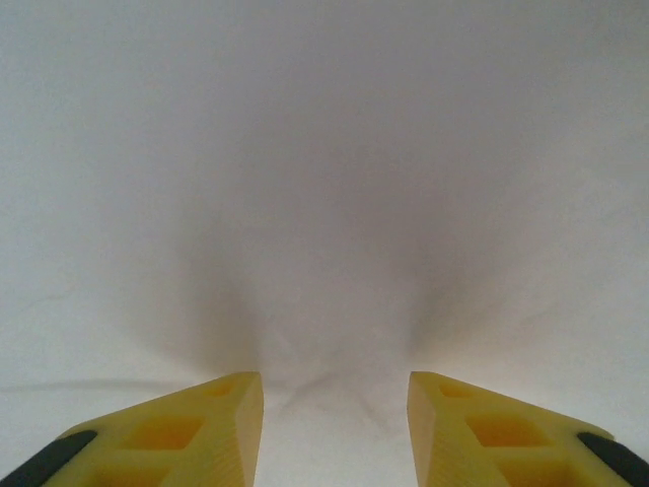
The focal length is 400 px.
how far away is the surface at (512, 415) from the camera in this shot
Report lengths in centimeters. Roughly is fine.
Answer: 7 cm or so.
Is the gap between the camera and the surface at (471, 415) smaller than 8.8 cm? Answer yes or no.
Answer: Yes.
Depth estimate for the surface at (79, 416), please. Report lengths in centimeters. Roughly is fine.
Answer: It's about 10 cm away.
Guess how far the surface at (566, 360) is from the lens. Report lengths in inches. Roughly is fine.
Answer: Close to 4 in.
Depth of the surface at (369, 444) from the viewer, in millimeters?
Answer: About 104 mm.
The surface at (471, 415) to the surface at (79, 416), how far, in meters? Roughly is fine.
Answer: roughly 0.10 m
